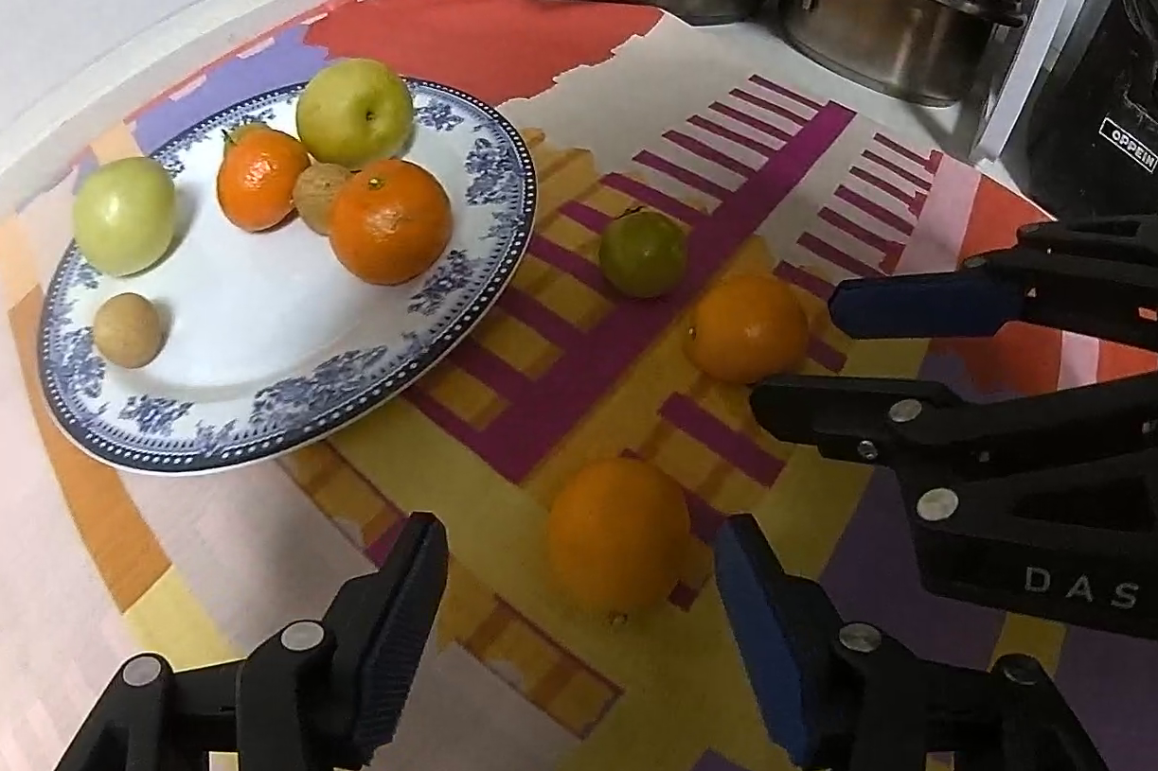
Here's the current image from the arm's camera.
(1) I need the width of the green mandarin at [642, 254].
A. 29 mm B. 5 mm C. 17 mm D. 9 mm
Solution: A
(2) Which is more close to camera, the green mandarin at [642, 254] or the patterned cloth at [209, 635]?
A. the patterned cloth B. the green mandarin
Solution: A
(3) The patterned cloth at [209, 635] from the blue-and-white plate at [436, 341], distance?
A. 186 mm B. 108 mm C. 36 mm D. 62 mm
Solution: B
